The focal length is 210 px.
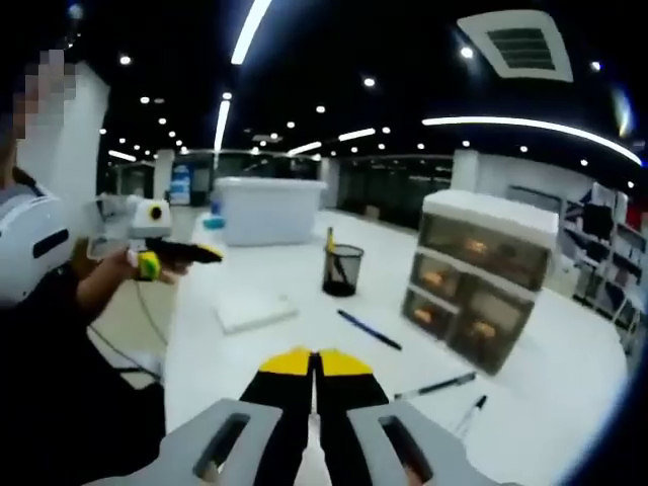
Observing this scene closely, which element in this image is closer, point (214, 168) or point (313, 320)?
point (313, 320)

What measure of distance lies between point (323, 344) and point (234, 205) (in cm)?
55.9

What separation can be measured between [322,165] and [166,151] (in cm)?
485.2

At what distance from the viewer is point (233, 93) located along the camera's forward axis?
2944 mm

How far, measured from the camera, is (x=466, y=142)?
364.5cm

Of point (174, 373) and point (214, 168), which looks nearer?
point (174, 373)

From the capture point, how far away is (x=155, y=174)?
15.401 feet

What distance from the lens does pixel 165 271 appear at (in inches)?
12.07

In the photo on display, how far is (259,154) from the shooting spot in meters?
5.87

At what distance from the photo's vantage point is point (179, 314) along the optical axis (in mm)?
325

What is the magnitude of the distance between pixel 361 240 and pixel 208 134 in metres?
5.94

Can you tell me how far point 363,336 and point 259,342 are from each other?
0.17m

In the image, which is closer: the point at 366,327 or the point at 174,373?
the point at 174,373

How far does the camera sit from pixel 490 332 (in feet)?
0.70

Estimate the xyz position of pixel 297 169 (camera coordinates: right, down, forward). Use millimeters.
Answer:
(-633, -2483, 6240)

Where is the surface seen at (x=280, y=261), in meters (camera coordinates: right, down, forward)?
(-0.110, 0.033, 0.637)

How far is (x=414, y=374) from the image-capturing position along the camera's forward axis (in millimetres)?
241

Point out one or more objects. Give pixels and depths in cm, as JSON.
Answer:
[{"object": "blue pen", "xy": [370, 330], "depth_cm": 33.9}]
